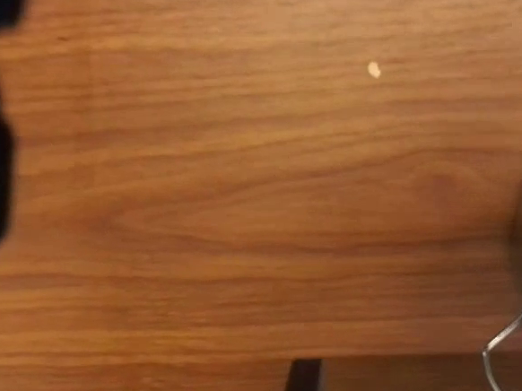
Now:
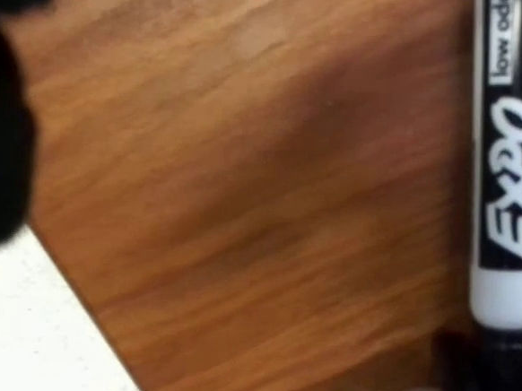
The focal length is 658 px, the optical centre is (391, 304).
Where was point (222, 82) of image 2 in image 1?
[57, 187]
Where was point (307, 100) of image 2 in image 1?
[99, 214]
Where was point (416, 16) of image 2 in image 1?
[169, 197]
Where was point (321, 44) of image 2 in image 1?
[115, 190]
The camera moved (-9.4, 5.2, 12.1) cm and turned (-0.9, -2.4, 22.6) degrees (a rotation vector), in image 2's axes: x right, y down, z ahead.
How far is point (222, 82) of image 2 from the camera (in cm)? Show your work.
Same point in image 1: (57, 187)
Lens distortion: small
Corrected for the turn = (57, 187) rotated by (0.9, 2.4, -22.6) degrees = (69, 309)
Disparity in y = 309 - 82 = 227 px
Pixels from centre = 309 - 304 = 5 px
Depth = (focal length * move down - pixels from centre * move ahead) / disparity = (658 * 5.2 - 5 * 12.1) / 227 = (3421.6 - 60.5) / 227 = 3361.1 / 227 = 14.8 cm
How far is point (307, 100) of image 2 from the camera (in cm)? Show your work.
Same point in image 1: (99, 214)
Lens distortion: small
Corrected for the turn = (99, 214) rotated by (0.9, 2.4, -22.6) degrees = (117, 317)
Disparity in y = 317 - 100 = 217 px
Pixels from centre = 317 - 304 = 13 px
Depth = (focal length * move down - pixels from centre * move ahead) / disparity = (658 * 5.2 - 13 * 12.1) / 217 = (3421.6 - 157.3) / 217 = 3264.3 / 217 = 15.0 cm
